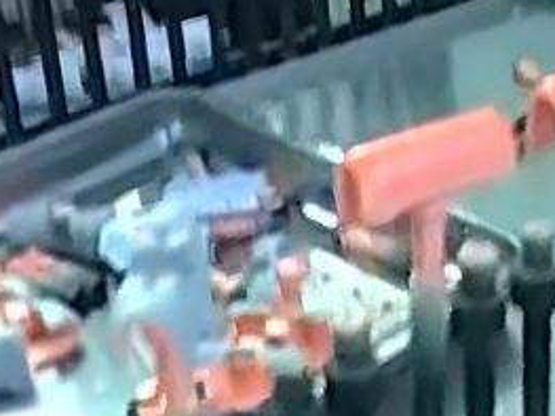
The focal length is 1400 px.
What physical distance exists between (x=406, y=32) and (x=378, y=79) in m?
0.060

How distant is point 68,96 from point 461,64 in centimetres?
43.7

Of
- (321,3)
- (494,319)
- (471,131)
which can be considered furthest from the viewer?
(321,3)

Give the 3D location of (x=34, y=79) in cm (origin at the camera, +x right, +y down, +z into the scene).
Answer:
(-19.4, -10.4, 114.9)

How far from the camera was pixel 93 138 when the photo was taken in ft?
3.570

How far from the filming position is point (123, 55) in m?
1.192

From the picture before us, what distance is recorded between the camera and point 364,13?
51.88 inches

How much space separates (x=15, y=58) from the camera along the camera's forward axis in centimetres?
113.9

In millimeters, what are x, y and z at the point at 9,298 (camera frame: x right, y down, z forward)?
(-174, 59, 939)

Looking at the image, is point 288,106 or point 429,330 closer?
point 429,330

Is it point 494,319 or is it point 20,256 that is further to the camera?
point 20,256

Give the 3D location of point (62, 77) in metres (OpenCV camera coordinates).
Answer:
(-0.174, -0.107, 1.164)

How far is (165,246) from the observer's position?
51.8 centimetres

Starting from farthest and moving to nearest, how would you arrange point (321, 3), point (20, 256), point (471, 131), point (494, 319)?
point (321, 3), point (20, 256), point (494, 319), point (471, 131)

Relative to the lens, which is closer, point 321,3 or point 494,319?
point 494,319

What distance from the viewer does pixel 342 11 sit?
4.290 feet

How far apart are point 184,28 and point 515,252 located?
632 mm

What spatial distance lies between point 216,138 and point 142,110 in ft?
0.197

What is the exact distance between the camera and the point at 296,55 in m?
1.301

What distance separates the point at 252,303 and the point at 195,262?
398 millimetres

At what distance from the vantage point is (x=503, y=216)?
0.625 metres

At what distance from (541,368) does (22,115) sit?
1.976 ft

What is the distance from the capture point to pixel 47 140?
3.579 ft
